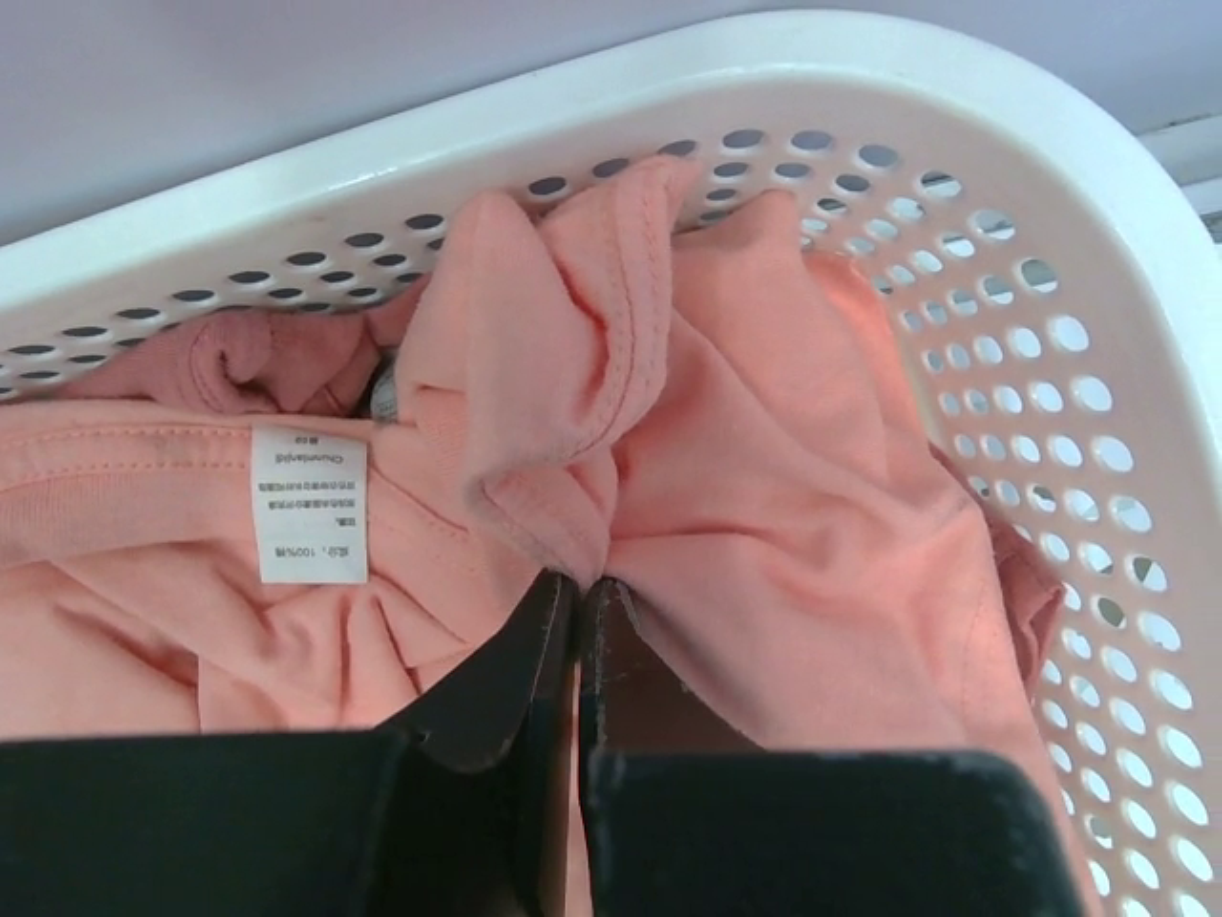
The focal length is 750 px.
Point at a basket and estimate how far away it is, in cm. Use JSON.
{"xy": [1045, 272], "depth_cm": 13.1}
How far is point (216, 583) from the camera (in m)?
0.17
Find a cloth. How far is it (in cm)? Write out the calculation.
Location: (256, 362)
Endpoints: (59, 391), (381, 351)
Span in the image = √((381 - 59)² + (391 - 351)²) = 324 px
Real span ≈ 6.9 cm
Depth = focal length · real span / span in the image = 750 · 6.9 / 324 = 16.0 cm
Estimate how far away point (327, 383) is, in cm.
16.3
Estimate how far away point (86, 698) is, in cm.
16.6
